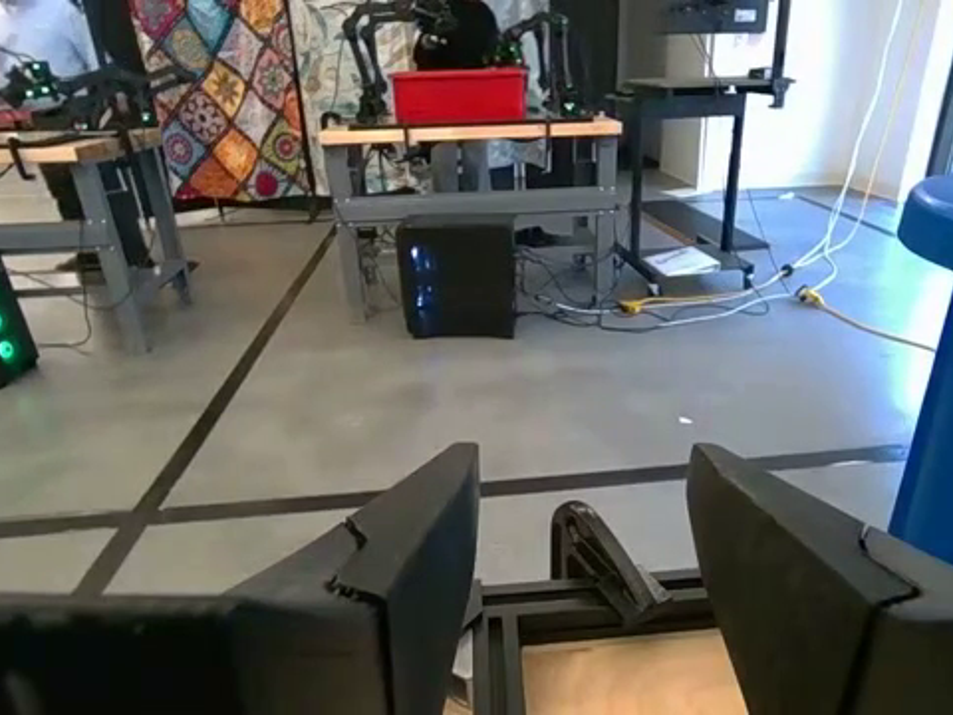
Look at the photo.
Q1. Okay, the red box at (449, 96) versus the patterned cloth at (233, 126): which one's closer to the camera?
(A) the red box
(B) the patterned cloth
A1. A

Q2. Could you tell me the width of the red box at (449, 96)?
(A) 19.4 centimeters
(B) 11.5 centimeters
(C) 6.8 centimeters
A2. A

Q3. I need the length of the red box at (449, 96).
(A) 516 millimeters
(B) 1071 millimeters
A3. A

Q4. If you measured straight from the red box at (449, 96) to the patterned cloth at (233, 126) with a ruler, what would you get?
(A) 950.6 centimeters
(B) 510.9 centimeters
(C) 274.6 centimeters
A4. C

